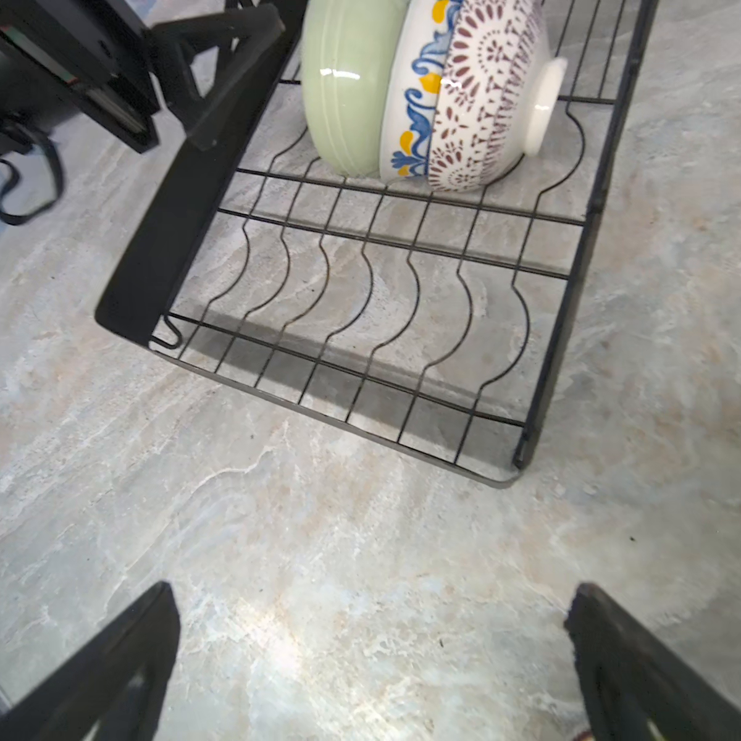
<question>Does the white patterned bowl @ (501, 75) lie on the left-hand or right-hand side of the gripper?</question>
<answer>right</answer>
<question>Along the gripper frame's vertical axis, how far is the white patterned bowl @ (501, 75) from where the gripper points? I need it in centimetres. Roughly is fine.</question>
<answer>12 centimetres up</answer>
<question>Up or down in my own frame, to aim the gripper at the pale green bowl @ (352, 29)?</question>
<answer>up</answer>
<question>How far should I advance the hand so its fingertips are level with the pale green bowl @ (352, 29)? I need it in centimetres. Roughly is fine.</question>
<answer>about 23 centimetres</answer>
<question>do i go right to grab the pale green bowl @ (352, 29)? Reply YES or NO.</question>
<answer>NO</answer>
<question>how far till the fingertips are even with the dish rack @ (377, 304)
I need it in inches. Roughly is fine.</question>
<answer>about 9 inches</answer>
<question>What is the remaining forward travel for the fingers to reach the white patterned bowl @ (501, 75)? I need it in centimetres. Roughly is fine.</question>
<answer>about 21 centimetres</answer>
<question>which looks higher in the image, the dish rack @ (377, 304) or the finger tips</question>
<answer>the dish rack @ (377, 304)</answer>
